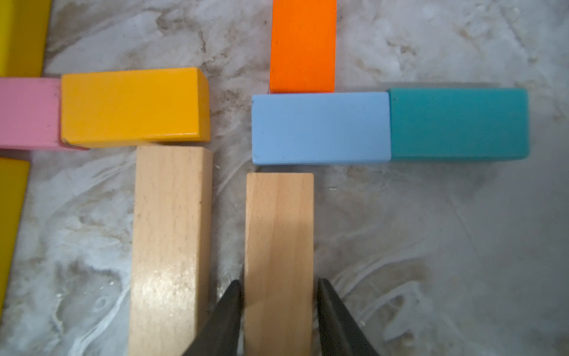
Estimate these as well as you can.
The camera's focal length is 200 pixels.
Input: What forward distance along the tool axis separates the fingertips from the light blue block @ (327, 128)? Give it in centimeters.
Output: About 2.3 cm.
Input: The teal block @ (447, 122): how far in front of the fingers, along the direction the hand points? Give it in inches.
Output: Approx. 1.0 in.
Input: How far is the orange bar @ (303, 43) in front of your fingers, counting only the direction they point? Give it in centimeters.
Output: Close to 4.1 cm.
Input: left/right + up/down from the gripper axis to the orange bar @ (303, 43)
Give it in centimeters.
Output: It's 0.9 cm to the right and 9.7 cm up in the gripper's frame.
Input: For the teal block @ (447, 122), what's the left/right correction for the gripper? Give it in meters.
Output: Something like 0.072 m to the right.
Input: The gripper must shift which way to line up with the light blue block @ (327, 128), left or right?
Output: Should be right.
